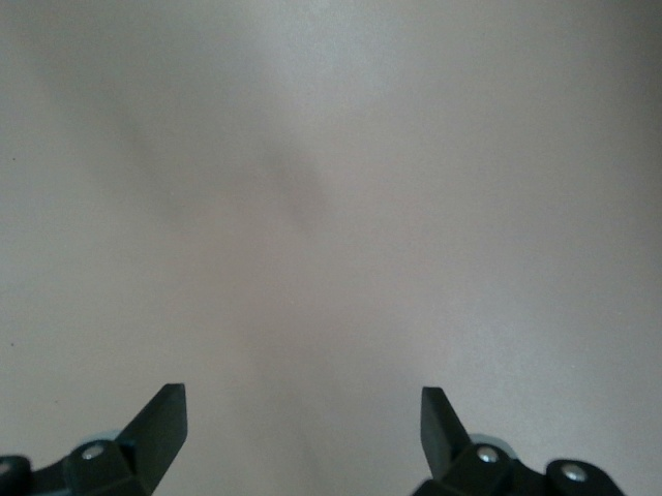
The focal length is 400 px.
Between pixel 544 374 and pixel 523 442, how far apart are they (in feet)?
0.195

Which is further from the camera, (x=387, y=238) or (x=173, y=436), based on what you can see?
(x=387, y=238)

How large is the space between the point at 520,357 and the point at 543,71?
0.706ft

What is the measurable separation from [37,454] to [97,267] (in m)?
0.179

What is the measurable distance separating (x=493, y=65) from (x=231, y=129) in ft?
0.657

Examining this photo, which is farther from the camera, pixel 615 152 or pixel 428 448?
pixel 615 152

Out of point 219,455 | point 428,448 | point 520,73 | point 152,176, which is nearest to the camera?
point 428,448

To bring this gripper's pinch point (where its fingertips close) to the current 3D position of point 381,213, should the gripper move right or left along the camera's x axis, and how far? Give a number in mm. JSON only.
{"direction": "right", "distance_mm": 47}

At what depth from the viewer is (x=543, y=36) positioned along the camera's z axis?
284mm

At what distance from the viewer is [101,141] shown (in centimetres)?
31.3

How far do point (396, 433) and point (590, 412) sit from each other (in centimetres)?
15.4

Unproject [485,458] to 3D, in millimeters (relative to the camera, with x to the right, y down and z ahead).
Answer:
(39, 54, 102)

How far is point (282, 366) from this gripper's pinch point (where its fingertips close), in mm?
168

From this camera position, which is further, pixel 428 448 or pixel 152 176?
pixel 152 176

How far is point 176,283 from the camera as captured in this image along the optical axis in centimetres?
32.3

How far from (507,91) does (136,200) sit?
296 mm

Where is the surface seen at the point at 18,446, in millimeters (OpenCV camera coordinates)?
(-276, 173, 348)

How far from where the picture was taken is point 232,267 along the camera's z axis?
1.045ft

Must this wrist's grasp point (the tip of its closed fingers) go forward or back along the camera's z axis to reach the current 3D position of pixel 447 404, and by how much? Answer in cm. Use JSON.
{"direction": "back", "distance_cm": 3.1}

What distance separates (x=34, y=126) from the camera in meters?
0.314

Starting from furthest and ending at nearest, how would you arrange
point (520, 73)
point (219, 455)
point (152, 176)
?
point (219, 455)
point (152, 176)
point (520, 73)

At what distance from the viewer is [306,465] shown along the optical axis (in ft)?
1.096

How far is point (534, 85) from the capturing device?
28.9 cm

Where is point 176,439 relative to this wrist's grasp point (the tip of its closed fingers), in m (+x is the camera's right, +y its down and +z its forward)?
(-0.045, 0.008, -0.022)

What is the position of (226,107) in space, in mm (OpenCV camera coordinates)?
(-82, -108, 304)

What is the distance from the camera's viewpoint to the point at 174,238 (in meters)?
0.319

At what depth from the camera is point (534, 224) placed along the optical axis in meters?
0.301
